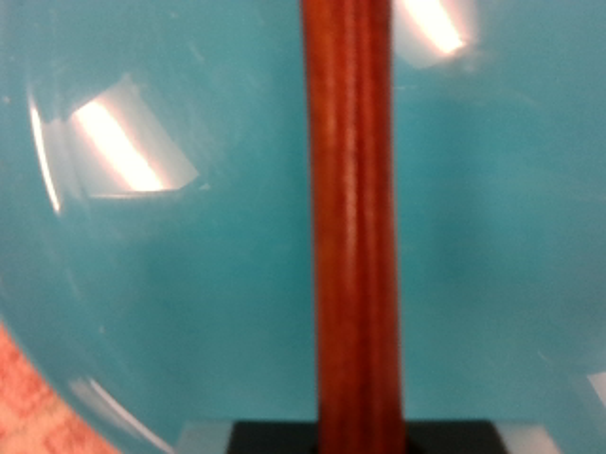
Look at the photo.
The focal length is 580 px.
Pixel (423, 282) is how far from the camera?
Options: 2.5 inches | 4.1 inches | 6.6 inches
4.1 inches

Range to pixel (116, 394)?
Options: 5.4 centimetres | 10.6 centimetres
10.6 centimetres

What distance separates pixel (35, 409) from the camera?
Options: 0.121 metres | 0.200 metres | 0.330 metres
0.121 metres

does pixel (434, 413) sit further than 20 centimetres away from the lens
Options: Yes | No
No

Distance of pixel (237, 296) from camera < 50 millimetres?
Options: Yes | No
No

